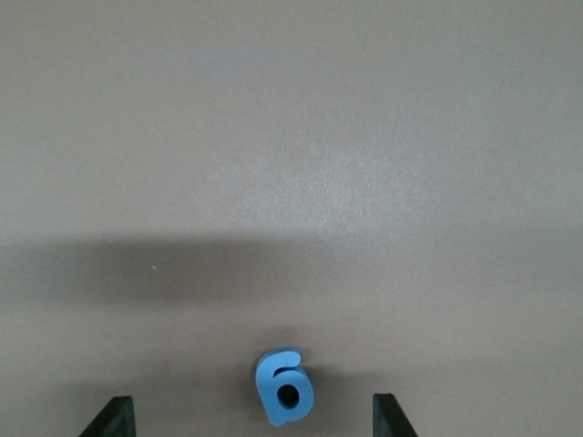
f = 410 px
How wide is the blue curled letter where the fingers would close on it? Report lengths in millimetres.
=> 23
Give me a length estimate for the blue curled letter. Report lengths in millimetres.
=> 33
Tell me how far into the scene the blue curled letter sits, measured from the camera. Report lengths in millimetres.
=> 191
